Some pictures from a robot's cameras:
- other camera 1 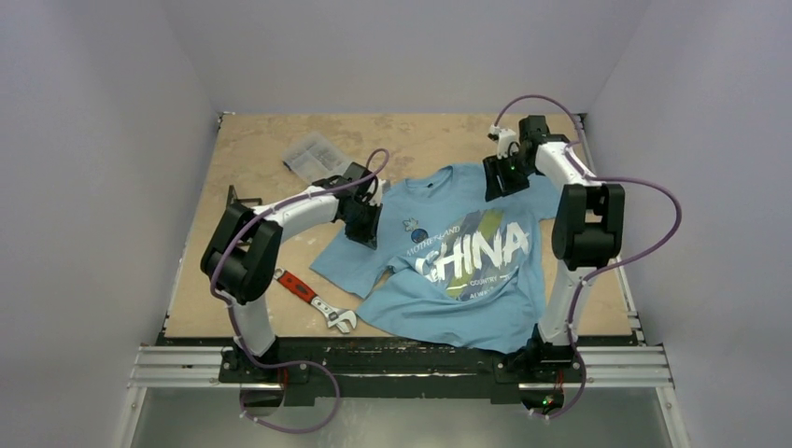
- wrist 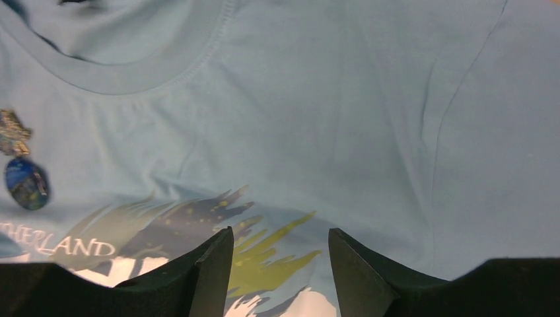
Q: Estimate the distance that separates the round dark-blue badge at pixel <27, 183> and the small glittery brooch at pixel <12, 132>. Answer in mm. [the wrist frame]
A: around 44 millimeters
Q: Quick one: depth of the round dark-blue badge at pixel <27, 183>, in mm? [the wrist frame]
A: around 238 millimeters
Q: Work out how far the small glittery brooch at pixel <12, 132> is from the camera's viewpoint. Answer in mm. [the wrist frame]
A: around 227 millimeters
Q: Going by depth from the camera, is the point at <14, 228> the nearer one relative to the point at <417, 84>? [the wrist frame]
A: no
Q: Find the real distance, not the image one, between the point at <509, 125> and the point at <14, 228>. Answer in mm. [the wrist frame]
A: around 385 millimeters
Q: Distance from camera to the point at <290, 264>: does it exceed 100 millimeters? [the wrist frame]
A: yes
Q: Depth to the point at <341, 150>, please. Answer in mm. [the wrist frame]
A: around 174 millimeters
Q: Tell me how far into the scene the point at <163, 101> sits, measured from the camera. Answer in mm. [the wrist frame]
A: around 191 millimeters
